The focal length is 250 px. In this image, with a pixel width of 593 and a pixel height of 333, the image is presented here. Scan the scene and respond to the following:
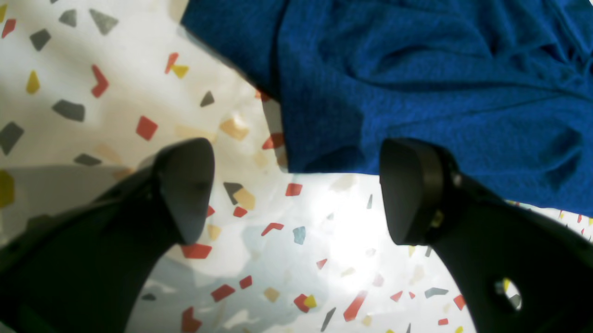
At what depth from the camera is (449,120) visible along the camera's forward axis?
0.147 meters

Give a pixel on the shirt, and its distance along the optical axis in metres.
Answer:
(417, 78), 0.136 metres

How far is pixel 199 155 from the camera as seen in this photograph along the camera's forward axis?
3.42 inches

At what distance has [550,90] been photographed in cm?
17.3

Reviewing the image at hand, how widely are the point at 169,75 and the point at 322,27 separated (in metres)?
0.075

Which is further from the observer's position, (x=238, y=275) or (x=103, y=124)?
(x=238, y=275)

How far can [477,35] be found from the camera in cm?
14.4

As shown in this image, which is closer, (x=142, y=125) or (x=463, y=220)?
(x=463, y=220)

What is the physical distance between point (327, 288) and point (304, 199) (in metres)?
0.058

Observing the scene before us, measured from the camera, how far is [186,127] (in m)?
0.114

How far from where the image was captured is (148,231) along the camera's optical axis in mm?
70

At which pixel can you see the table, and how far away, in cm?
(93,93), 10.1 cm

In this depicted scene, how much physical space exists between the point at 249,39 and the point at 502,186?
17.9 centimetres

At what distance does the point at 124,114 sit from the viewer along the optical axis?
0.346 feet

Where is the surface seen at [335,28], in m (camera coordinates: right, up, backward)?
(0.017, 0.070, -0.124)

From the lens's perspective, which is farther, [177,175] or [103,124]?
[103,124]

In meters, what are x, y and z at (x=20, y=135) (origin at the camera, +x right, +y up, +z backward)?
(-0.109, 0.013, -0.096)

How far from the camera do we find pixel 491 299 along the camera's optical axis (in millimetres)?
62

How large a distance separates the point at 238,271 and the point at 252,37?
0.114 metres
